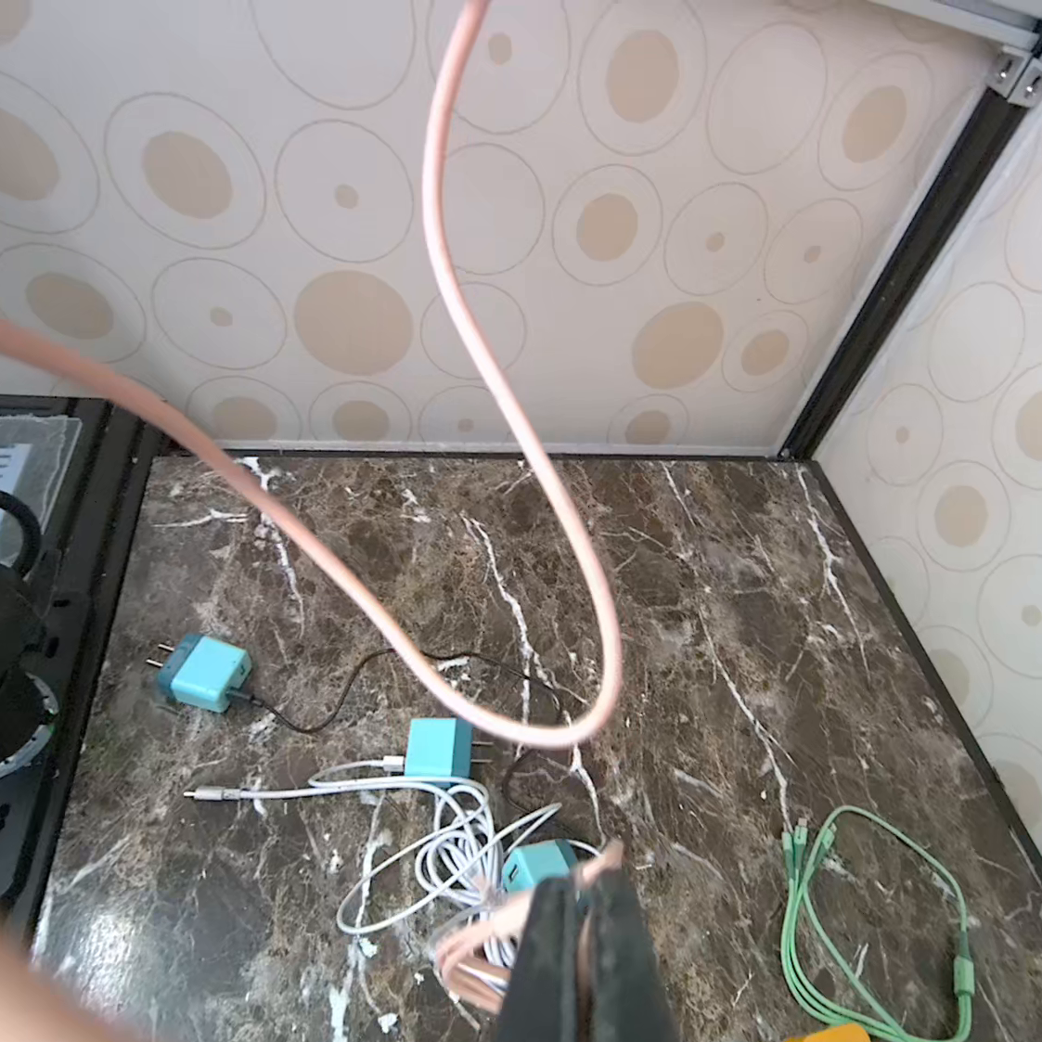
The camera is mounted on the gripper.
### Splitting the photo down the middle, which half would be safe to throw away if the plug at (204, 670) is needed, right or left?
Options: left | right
right

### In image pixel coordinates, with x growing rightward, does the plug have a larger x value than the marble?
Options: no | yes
no

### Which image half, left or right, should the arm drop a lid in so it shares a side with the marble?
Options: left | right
right

